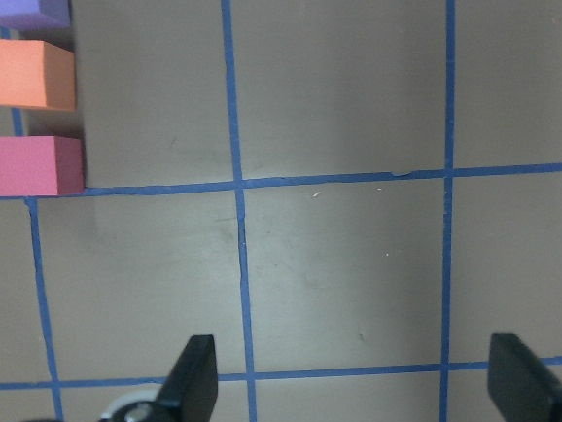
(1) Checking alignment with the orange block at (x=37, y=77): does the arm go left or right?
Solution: left
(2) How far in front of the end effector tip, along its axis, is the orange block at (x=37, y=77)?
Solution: 30.2 cm
